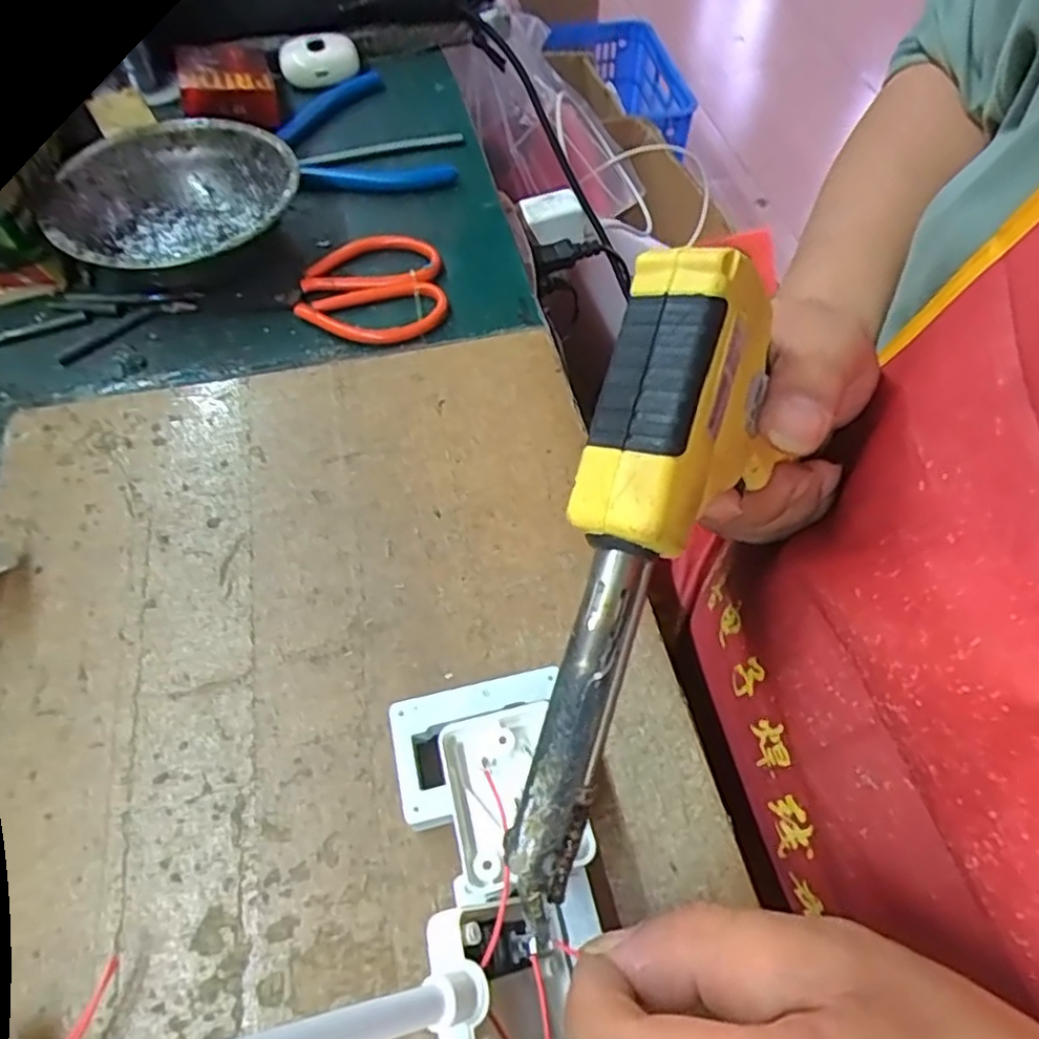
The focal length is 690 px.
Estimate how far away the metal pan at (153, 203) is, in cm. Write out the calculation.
Edges: (38, 225), (298, 160)
Actual span ≈ 14.6 cm
Span in pixels = √((298 - 38)² + (225 - 160)²) = 268 px
Depth = focal length · actual span / span in pixels = 690 · 14.6 / 268 = 37.6 cm
